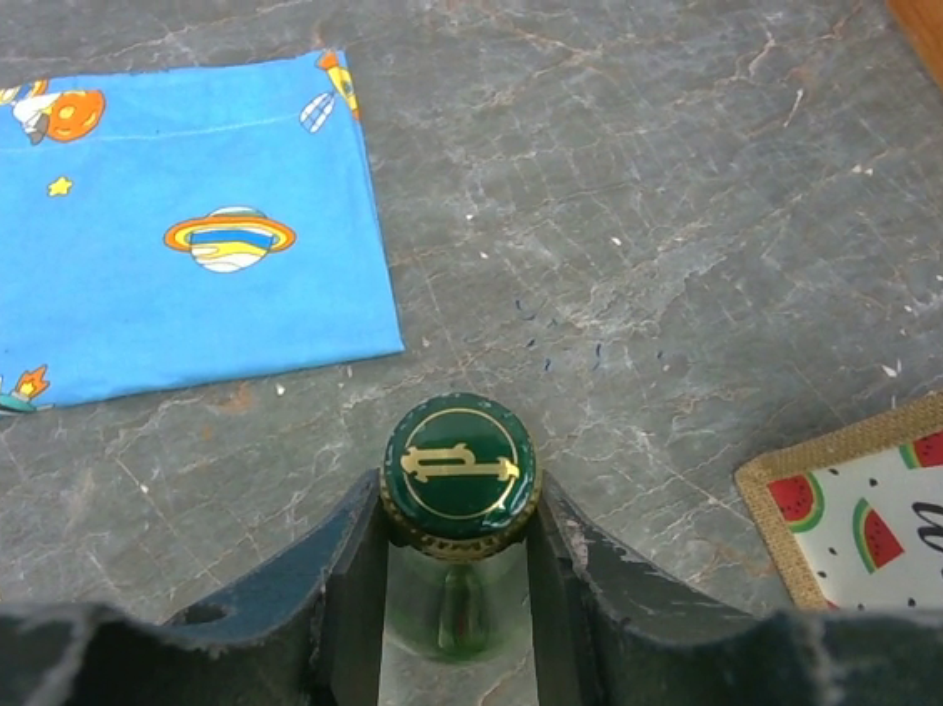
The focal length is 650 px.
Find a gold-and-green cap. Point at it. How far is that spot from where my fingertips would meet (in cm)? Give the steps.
Where the fingertips would meet: pixel (458, 483), depth ≈ 14.9 cm
Gold-and-green cap: pixel (461, 474), depth ≈ 10.3 cm
Ahead = object depth - fingertip depth = 10.3 - 14.9 = -4.6 cm
Right of the fingertips ≈ 0.1 cm
Down from the fingertips ≈ -0.7 cm
Total distance = √(ahead² + right² + down²) = √((-4.6)² + 0.1² + (-0.7)²) = 4.7 cm
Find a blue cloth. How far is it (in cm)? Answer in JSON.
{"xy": [167, 229], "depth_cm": 31.4}
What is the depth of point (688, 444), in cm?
31.4
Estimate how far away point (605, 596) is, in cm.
7.9
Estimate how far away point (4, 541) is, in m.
0.272
